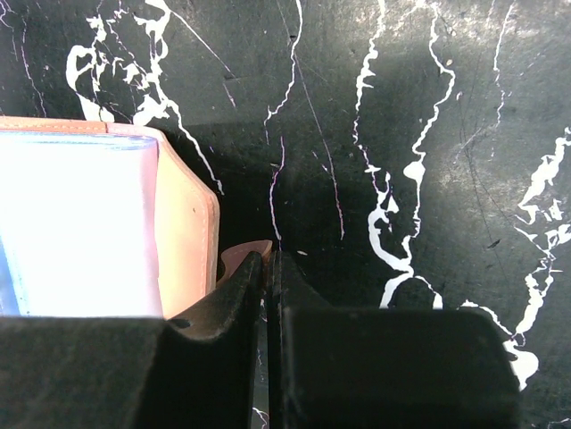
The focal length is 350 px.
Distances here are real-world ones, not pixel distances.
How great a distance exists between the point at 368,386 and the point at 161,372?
19mm

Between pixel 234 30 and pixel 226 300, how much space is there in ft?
0.319

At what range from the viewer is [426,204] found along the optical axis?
0.130m

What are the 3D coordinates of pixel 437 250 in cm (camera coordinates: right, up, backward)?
(5.8, -1.3, -13.4)

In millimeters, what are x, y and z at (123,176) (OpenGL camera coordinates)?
(-62, 16, -132)

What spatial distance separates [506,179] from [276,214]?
86mm

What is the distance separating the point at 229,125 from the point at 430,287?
104 mm

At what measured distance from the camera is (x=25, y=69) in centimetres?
16.2

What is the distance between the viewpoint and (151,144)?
0.131 meters

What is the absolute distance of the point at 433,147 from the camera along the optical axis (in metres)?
0.122

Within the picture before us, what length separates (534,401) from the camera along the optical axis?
0.477 feet

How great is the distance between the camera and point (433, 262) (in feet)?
0.449

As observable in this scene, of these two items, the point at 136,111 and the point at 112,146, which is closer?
the point at 112,146

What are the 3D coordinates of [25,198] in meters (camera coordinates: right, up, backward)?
(-0.102, 0.007, -0.136)

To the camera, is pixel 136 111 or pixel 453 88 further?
pixel 136 111

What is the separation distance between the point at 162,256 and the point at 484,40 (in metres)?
0.137

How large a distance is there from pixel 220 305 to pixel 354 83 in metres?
0.087

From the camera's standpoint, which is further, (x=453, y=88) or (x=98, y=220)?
(x=98, y=220)

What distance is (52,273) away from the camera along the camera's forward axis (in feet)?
0.493

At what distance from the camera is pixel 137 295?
154 millimetres

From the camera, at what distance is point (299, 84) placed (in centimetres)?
12.8
